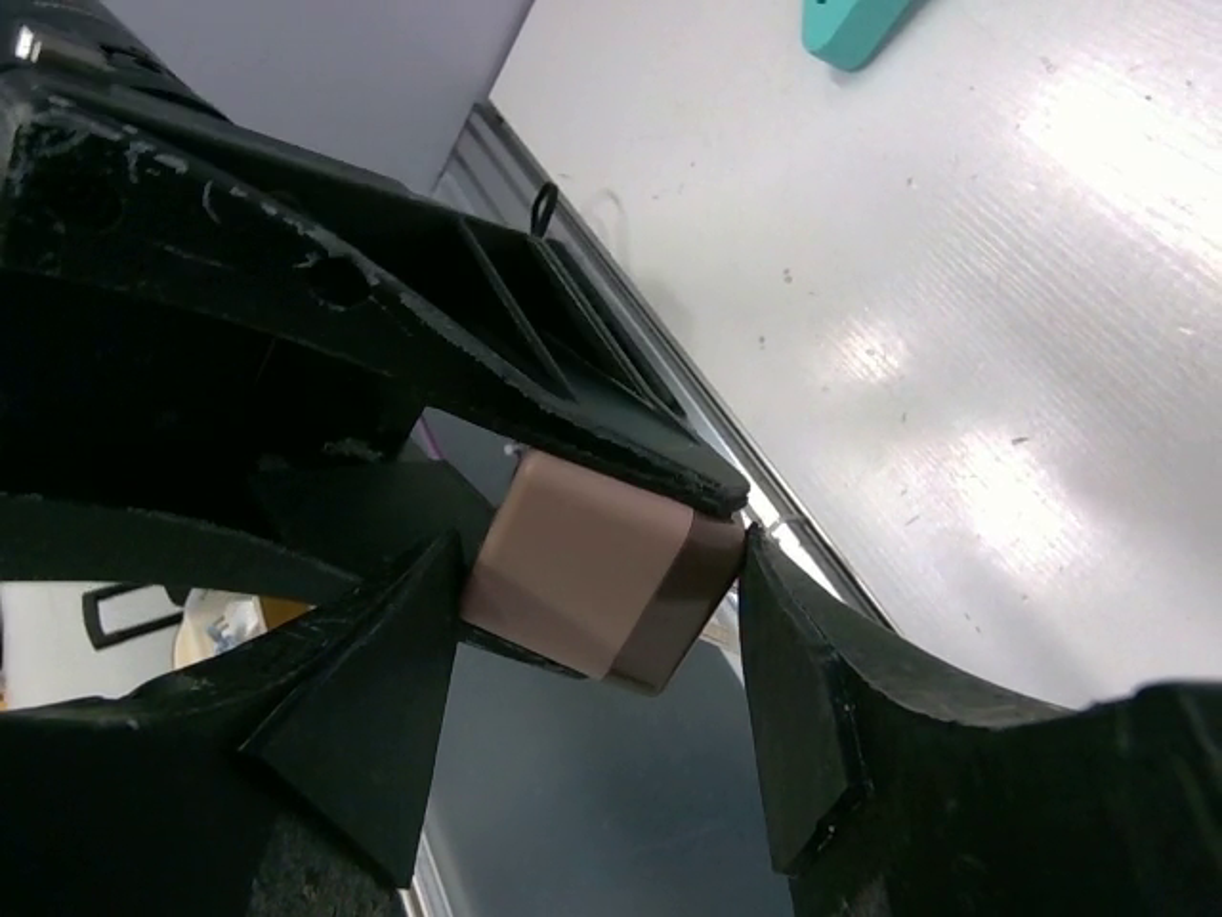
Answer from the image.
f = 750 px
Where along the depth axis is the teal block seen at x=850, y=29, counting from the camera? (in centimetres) 39.5 cm
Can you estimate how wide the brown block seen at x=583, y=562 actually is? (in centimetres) 4.4 cm
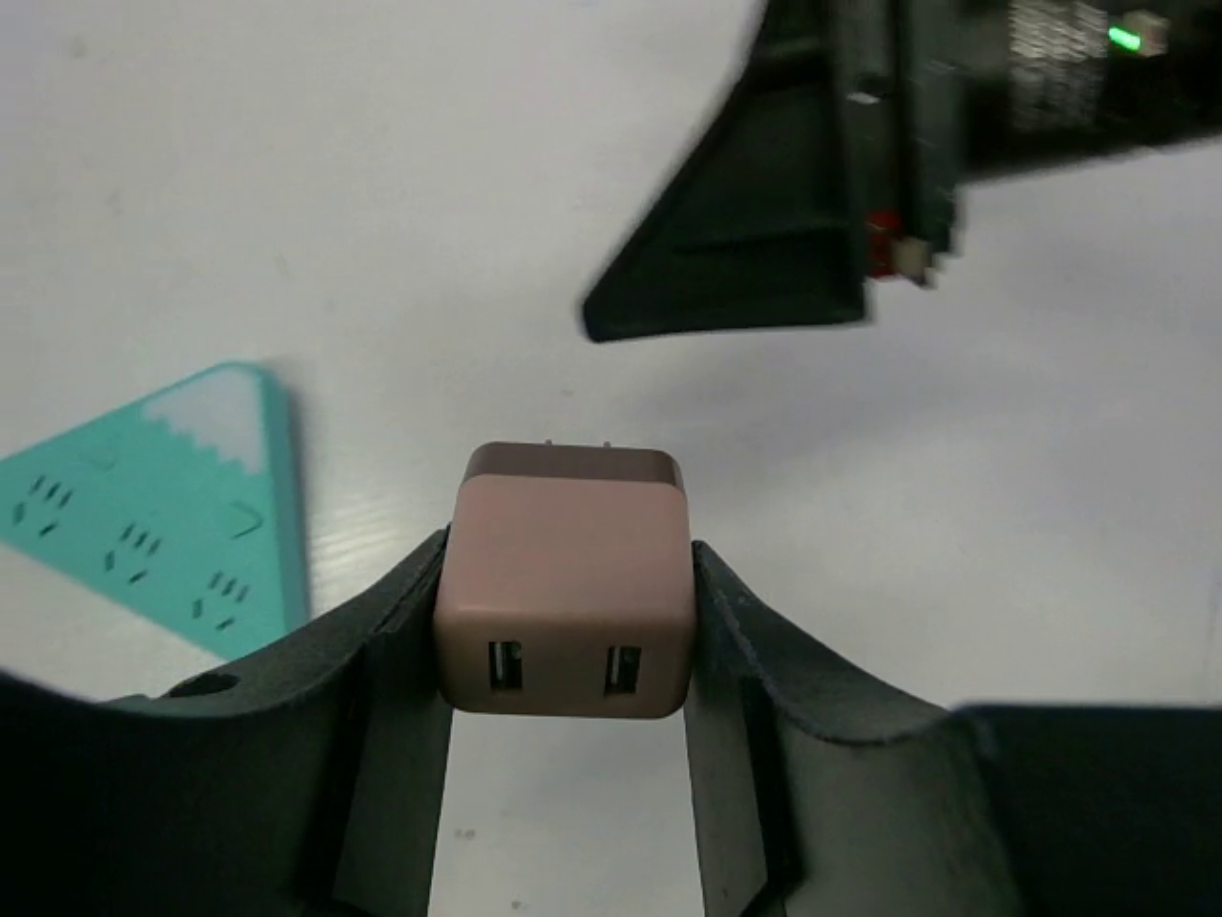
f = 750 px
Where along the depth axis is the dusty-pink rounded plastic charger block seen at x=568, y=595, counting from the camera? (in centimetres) 11.2 cm
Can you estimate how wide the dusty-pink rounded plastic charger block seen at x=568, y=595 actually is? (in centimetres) 3.9 cm
